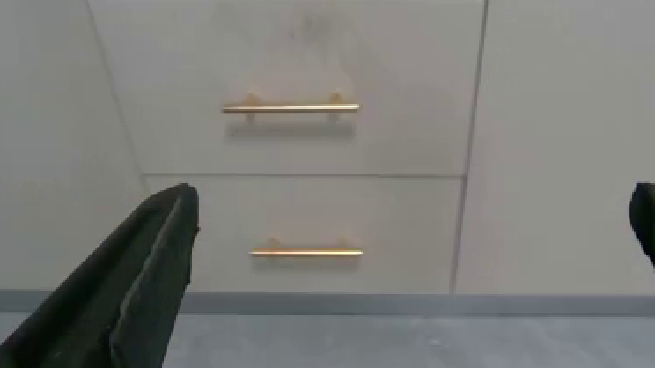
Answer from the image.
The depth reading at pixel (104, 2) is 24.4 inches.
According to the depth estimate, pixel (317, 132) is 28.0 inches from the camera.
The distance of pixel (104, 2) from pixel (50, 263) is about 18.0 inches.
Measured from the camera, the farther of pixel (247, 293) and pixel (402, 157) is pixel (247, 293).
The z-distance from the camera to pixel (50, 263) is 35.5 inches.
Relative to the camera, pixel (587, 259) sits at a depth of 33.0 inches.
